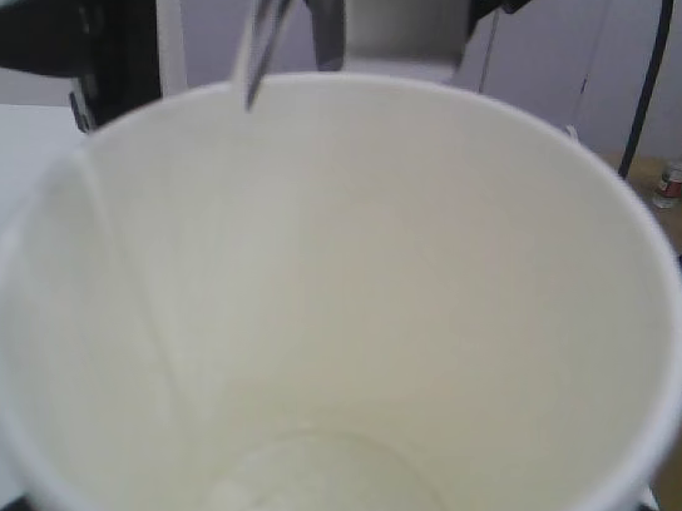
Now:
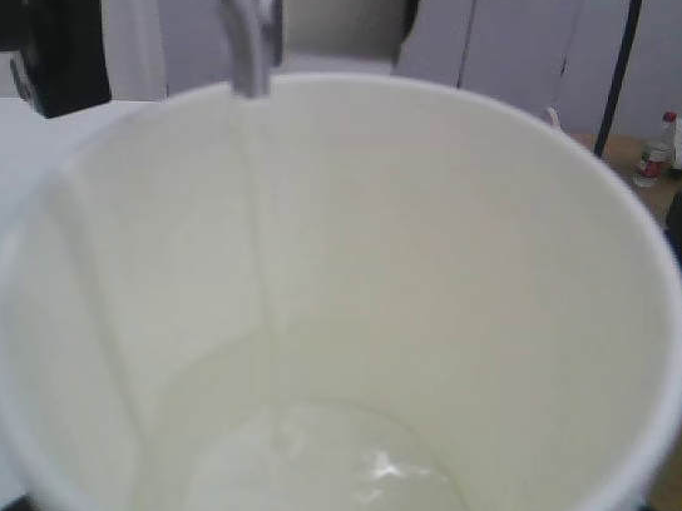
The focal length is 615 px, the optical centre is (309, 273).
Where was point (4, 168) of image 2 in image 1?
[28, 171]
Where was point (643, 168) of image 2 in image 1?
[663, 188]
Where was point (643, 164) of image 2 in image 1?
[663, 184]
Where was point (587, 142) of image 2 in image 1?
[606, 159]
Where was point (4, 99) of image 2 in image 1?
[30, 103]
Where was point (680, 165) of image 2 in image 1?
out of view
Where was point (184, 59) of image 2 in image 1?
[206, 67]
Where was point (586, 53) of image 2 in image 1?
[608, 71]
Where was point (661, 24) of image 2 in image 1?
out of view
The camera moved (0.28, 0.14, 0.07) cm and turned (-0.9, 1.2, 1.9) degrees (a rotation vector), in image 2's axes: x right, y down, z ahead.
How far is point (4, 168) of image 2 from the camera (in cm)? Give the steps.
Match in image 1: (28, 171)
Lens distortion: small
Corrected for the turn = (28, 171) rotated by (0.9, -1.2, -1.9) degrees = (8, 170)
Shift in x = 8 - 4 = 4 px, too small to triangulate
Depth ≈ 43.5 cm
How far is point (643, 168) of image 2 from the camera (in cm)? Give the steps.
Match in image 1: (663, 188)
Lens distortion: small
Corrected for the turn = (663, 188) rotated by (0.9, -1.2, -1.9) degrees = (644, 168)
Shift in x = 644 - 643 = 1 px, too small to triangulate
Depth ≈ 149.5 cm
